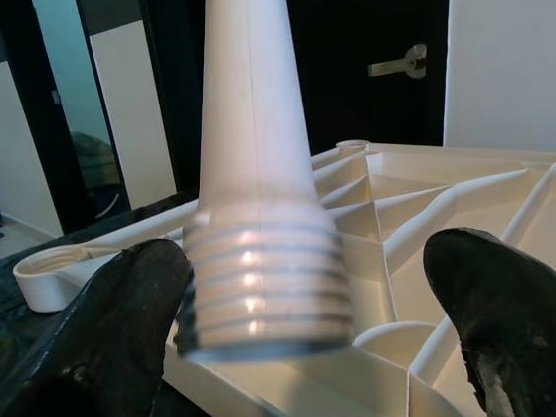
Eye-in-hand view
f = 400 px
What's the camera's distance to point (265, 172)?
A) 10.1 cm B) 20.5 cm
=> A) 10.1 cm
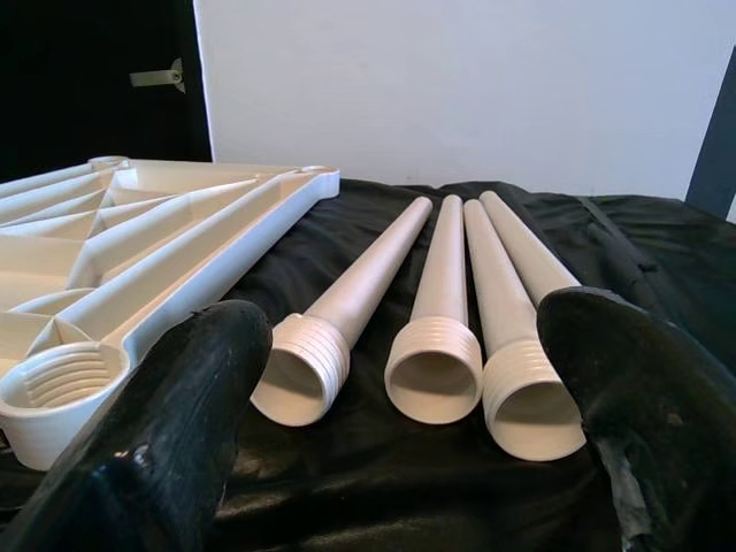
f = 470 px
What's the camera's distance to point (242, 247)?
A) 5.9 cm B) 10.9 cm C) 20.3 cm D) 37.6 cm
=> D) 37.6 cm
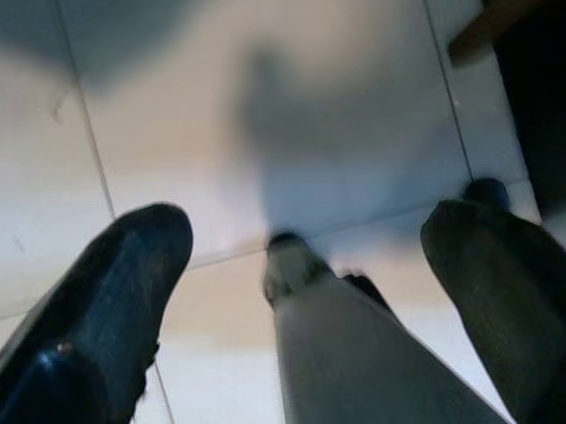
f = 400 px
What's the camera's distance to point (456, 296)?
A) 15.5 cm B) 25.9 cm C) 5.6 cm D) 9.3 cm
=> D) 9.3 cm
